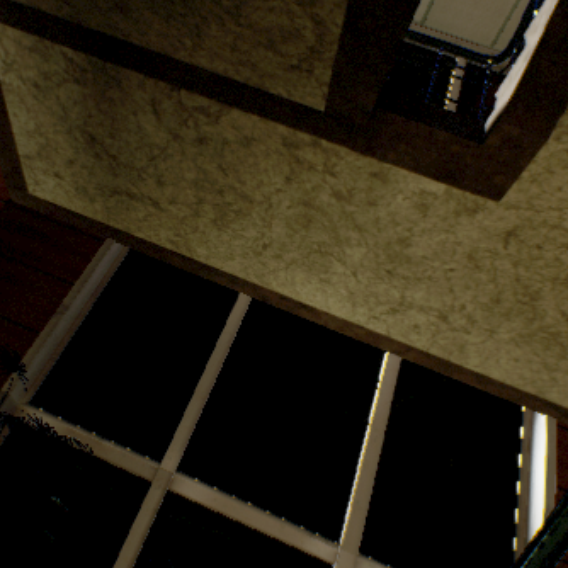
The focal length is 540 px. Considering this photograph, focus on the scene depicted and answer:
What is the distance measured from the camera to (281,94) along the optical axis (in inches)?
115

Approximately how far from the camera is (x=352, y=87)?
8.38 ft

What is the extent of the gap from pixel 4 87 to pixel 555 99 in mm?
3447

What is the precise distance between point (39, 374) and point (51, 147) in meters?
1.76

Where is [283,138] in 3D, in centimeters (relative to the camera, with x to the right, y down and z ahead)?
(-2, -88, 325)

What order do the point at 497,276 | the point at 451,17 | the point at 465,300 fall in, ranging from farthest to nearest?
the point at 451,17 > the point at 465,300 > the point at 497,276

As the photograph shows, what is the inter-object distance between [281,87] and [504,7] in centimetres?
584

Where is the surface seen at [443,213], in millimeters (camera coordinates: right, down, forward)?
(935, -432, 3338)

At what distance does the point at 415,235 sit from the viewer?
3.55 meters

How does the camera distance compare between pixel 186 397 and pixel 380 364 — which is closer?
pixel 186 397

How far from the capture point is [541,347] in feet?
13.2

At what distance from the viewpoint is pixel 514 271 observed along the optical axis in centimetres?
353

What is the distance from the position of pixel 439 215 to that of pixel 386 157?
0.51 metres

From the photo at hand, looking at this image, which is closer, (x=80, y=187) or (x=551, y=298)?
(x=551, y=298)

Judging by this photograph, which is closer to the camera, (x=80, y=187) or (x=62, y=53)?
(x=62, y=53)

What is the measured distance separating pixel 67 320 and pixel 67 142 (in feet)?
4.69

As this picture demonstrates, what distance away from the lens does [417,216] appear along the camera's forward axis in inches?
135

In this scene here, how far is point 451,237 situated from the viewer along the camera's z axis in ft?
11.4

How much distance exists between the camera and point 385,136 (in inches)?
119

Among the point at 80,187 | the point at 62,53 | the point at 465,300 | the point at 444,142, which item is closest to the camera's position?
the point at 444,142

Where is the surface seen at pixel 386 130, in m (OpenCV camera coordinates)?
(0.55, -0.85, 2.99)

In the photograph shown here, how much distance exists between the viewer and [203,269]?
182 inches

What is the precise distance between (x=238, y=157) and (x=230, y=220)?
633 millimetres
